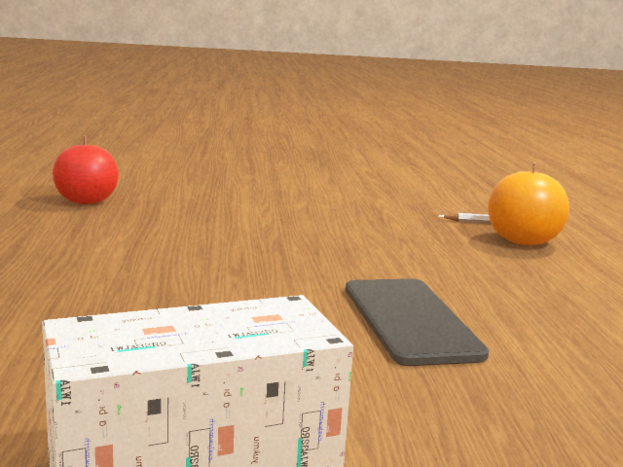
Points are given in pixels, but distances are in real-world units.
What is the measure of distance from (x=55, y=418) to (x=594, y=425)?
0.993ft

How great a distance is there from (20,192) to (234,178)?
259mm

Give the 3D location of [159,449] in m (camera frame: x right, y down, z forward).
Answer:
(-0.066, 0.093, 0.331)

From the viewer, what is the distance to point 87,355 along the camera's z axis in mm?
327

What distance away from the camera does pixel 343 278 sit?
65.4 centimetres

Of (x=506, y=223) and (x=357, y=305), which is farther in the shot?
(x=506, y=223)

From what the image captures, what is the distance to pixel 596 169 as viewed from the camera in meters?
1.18

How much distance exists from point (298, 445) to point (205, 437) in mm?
46

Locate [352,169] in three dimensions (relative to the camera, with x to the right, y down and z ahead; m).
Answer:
(0.058, -0.089, 1.074)

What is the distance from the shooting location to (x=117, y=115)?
140.2 centimetres

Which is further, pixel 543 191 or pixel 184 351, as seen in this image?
pixel 543 191

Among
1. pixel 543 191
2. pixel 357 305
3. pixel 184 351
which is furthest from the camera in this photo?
pixel 543 191

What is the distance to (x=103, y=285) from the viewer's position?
607mm

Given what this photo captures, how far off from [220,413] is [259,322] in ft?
0.17

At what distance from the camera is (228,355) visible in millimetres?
334

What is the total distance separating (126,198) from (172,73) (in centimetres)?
136.2

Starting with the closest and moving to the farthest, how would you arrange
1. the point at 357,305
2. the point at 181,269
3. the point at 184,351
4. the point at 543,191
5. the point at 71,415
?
the point at 71,415
the point at 184,351
the point at 357,305
the point at 181,269
the point at 543,191

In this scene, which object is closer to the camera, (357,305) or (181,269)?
(357,305)

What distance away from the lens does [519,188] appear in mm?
747

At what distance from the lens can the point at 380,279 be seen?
63.4cm

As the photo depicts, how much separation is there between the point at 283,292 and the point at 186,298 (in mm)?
78

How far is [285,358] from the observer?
0.34 meters

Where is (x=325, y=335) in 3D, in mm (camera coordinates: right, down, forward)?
(7, 48, 361)
